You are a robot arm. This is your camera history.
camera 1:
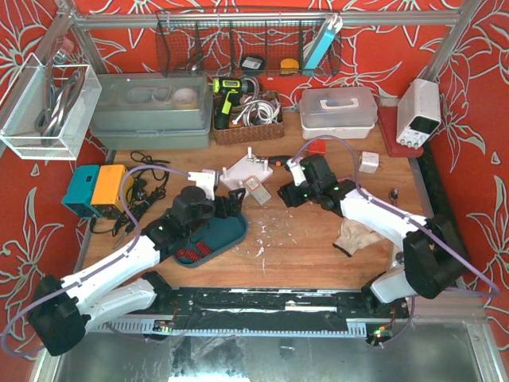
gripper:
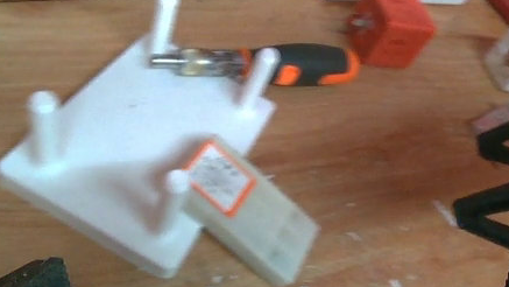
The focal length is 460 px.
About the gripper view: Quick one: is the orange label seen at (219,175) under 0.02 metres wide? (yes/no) No.
